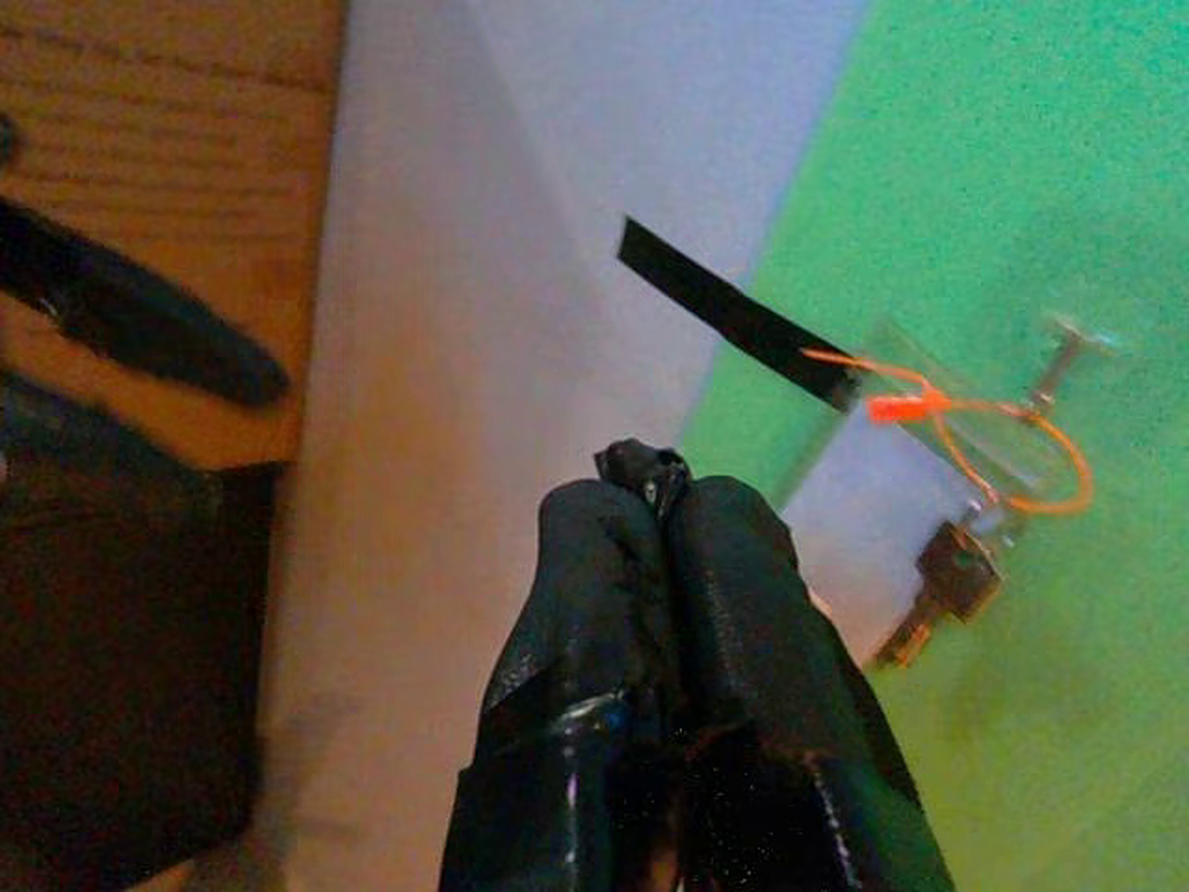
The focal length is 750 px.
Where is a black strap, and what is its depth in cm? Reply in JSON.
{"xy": [762, 333], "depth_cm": 27.2}
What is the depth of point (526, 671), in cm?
6.4
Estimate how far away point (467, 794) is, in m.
0.061
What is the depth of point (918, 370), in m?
0.231
